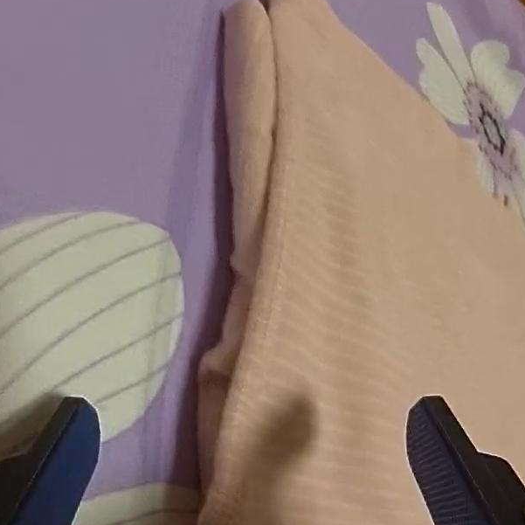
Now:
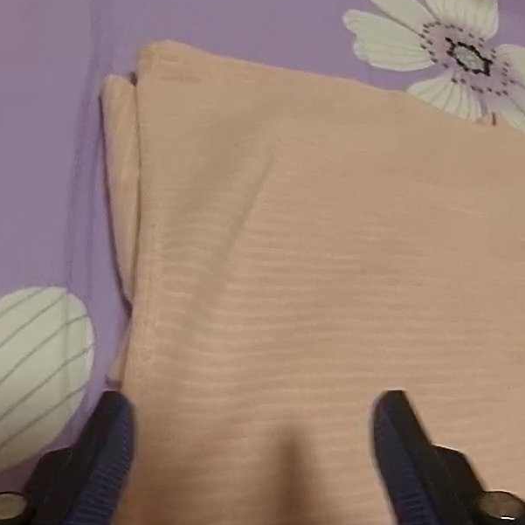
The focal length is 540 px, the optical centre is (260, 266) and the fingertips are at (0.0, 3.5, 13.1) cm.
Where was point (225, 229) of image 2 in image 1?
[331, 217]
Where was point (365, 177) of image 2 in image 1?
[426, 219]
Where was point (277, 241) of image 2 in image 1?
[365, 248]
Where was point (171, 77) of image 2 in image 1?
[305, 34]
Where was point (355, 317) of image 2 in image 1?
[405, 353]
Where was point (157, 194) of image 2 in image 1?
[282, 159]
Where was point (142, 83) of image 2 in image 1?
[281, 21]
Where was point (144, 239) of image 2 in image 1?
[273, 200]
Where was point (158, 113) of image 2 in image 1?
[295, 62]
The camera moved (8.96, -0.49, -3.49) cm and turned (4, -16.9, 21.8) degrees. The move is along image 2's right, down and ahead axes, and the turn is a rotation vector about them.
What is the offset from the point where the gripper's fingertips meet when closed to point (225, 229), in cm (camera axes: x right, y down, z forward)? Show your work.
Same point in image 1: (331, 217)
Lens distortion: small
Corrected for the turn = (331, 217) rotated by (-4, 16.9, -21.8) degrees = (481, 196)
Shift in x = 481 - 225 = 256 px
Pixels from centre = 481 - 260 = 221 px
Depth = (focal length · move right - pixels from centre · move ahead) / shift = (540 · 8.96 - 221 · (-3.49)) / 256 = (4838.4 - (-771.29)) / 256 = 5609.69 / 256 = 21.9 cm
Right of the camera = (x - centre x) · depth / focal length = (225 - 260) · 21.9 / 540 = -1.4 cm
Down from the camera = (y - centre y) · depth / focal length = (229 - 266) · 21.9 / 540 = -1.5 cm
Offset = (right, down, depth) - fingertips = (-1.4, -1.5, 21.9) - (0.0, 3.5, 13.1) = (-1.4, -5.0, 8.8) cm
Would the fingertips close on that exact spot? no
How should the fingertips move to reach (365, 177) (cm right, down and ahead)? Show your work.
Same point in image 1: (426, 219)
Lens distortion: small
Corrected for the turn = (426, 219) rotated by (-4, 16.9, -21.8) degrees = (589, 153)
Shift in x = 589 - 365 = 224 px
Pixels from centre = 589 - 260 = 329 px
Depth = (focal length · move right - pixels from centre · move ahead) / shift = (540 · 8.96 - 329 · (-3.49)) / 224 = (4838.4 - (-1148.21)) / 224 = 5986.61 / 224 = 26.7 cm
Right of the camera = (x - centre x) · depth / focal length = (365 - 260) · 26.7 / 540 = 5.2 cm
Down from the camera = (y - centre y) · depth / focal length = (177 - 266) · 26.7 / 540 = -4.4 cm
Offset = (right, down, depth) - fingertips = (5.2, -4.4, 26.7) - (0.0, 3.5, 13.1) = (5.2, -7.9, 13.6) cm
Would the fingertips close on that exact spot? no
